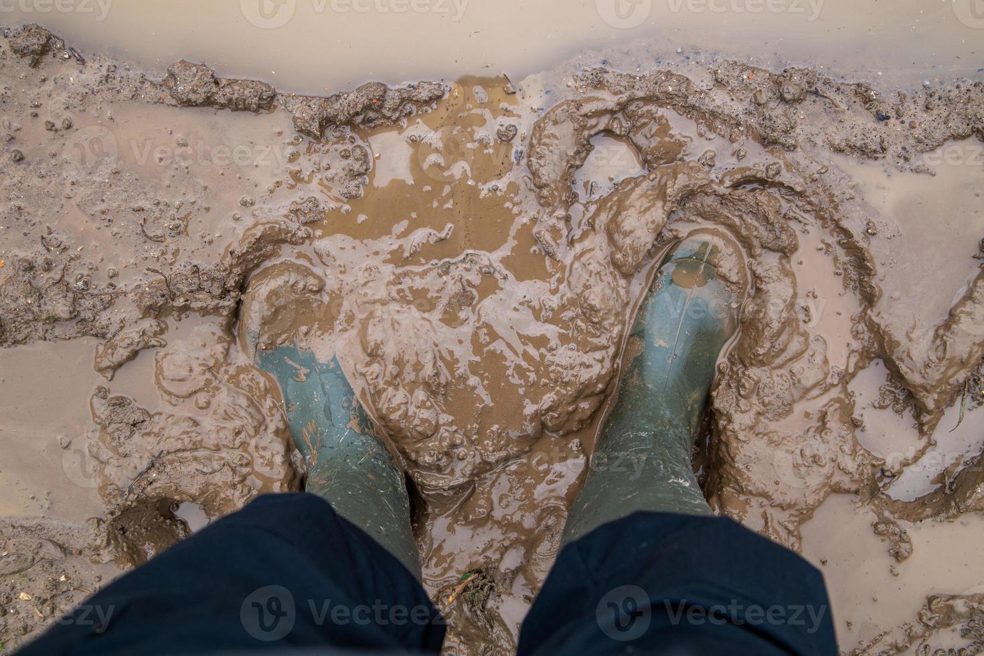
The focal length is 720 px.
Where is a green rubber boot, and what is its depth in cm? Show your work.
Position in the image: (664, 387)
Edges: (567, 543), (720, 233)
Size in pixels = sqrt((720 - 567)**2 + (543 - 233)**2) = 346 px
Physical size ~ 28.0 cm
Distance = focal length * physical size / size in pixels = 720 * 28.0 / 346 = 58.3 cm
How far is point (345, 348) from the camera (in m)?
0.583
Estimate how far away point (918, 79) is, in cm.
58.5
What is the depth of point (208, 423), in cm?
58.5
